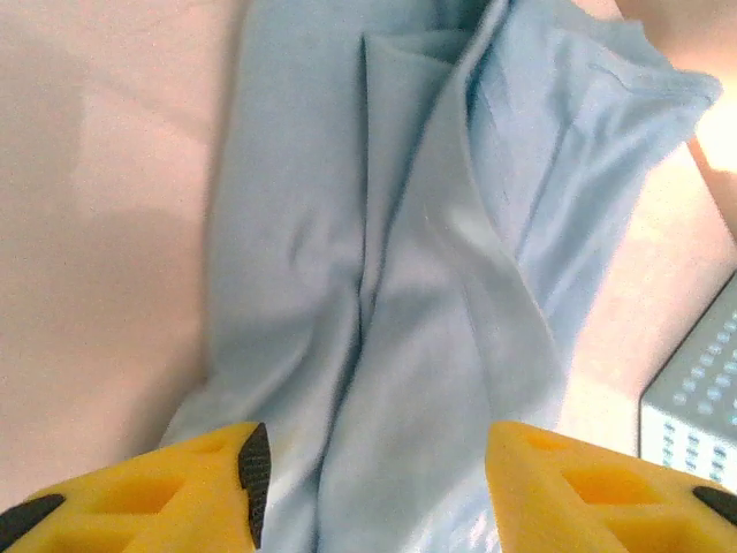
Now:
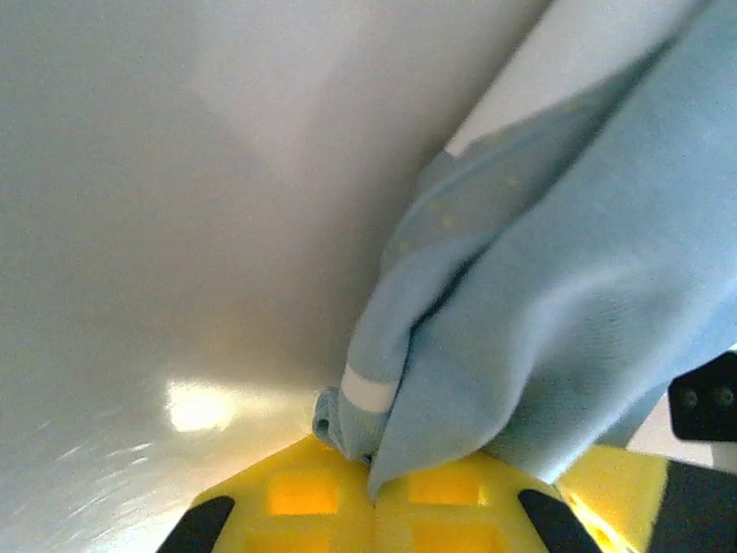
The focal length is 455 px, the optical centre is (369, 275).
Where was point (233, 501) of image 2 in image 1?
on the gripper
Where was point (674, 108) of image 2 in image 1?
out of view
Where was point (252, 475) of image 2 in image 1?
on the gripper
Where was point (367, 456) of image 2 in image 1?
on the gripper
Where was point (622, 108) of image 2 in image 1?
out of view
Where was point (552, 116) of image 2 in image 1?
out of view
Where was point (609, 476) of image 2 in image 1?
out of view
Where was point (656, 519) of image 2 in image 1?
out of view
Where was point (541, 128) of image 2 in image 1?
out of view
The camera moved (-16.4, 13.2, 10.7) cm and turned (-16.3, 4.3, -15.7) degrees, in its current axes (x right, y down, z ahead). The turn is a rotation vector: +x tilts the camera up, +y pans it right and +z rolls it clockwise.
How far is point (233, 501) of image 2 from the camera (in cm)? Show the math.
Match in image 1: it moves with the camera, so can't triangulate
Depth ≈ 6.2 cm
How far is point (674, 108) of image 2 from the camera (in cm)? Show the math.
Match in image 1: out of view, so can't triangulate
Depth ≈ 7.3 cm
